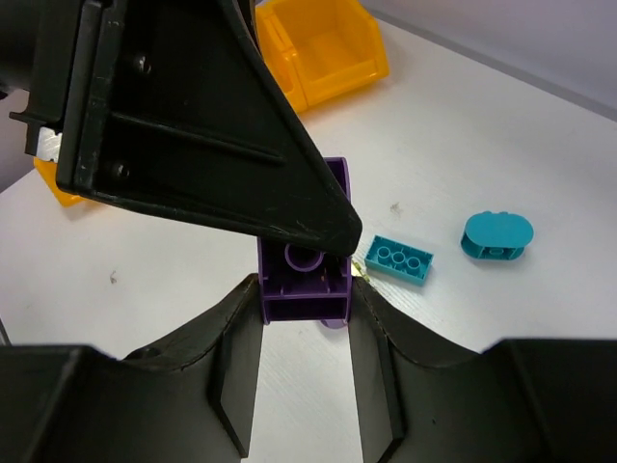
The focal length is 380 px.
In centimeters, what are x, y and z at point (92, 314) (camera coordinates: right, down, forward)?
(-25.6, 10.2, 45.2)

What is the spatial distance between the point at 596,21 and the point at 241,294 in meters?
0.52

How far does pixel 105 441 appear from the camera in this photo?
0.04m

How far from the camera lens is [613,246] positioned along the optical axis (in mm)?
376

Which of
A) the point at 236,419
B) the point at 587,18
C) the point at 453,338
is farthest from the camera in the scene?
the point at 587,18

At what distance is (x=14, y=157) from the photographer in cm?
60.3

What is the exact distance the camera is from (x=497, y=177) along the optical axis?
43.7cm

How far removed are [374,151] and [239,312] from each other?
1.365 ft

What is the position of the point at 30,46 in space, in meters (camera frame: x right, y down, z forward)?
(-0.080, -0.053, 0.109)

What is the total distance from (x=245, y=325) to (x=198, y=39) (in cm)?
8.0

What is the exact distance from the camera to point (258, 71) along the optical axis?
10.4 cm

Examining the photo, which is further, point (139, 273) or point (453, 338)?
point (139, 273)

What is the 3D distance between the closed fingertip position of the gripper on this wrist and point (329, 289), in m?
0.02

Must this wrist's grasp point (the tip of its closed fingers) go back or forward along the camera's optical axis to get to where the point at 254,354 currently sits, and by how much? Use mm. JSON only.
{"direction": "back", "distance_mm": 23}

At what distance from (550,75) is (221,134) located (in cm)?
55.2

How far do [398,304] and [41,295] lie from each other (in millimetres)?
441

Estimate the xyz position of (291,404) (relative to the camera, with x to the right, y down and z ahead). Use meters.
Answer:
(-0.013, 0.167, 0.363)

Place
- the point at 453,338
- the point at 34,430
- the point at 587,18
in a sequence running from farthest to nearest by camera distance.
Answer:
the point at 587,18
the point at 453,338
the point at 34,430

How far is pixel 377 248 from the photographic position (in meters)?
0.41

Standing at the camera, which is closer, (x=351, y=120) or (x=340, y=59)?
(x=351, y=120)

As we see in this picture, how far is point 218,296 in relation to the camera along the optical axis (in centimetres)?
43.2

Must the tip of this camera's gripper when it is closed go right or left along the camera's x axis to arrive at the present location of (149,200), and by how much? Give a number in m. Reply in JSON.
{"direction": "left", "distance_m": 0.045}

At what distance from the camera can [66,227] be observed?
0.53 metres

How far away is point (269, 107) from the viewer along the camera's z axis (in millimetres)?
110

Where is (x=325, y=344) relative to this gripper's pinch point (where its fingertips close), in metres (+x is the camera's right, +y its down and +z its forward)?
(0.020, 0.095, 0.235)

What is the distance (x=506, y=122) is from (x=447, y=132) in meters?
0.07
